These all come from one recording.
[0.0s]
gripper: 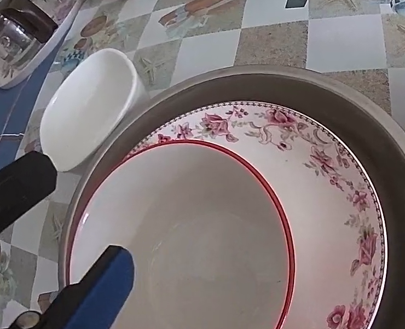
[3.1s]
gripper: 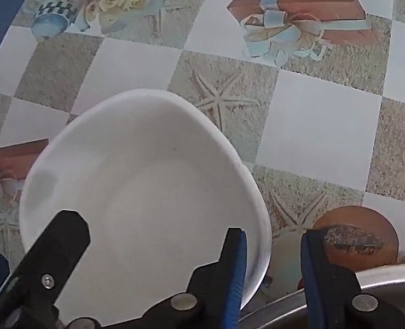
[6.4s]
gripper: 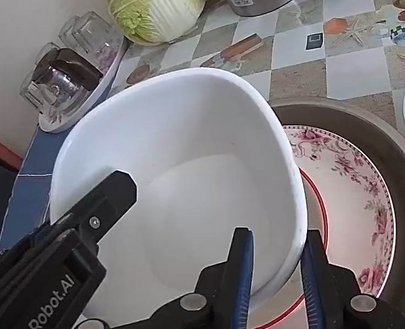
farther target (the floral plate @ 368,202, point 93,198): The floral plate @ 368,202.
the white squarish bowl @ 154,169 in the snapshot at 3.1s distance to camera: 8.0 in.
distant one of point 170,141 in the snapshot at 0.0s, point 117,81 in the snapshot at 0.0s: Point 117,81 in the snapshot at 0.0s.
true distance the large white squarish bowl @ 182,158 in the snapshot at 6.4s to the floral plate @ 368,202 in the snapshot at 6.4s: 5.2 in.
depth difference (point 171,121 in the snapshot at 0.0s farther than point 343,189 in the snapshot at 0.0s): 2.1 in.
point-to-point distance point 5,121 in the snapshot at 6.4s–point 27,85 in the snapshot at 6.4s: 30.8 in.
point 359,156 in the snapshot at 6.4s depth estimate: 8.5 in.
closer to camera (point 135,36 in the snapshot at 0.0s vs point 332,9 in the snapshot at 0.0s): Point 332,9 in the snapshot at 0.0s.
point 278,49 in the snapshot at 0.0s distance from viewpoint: 11.0 in.
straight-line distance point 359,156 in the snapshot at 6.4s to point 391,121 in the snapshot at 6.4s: 3.4 in.
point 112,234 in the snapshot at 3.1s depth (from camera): 8.0 in.
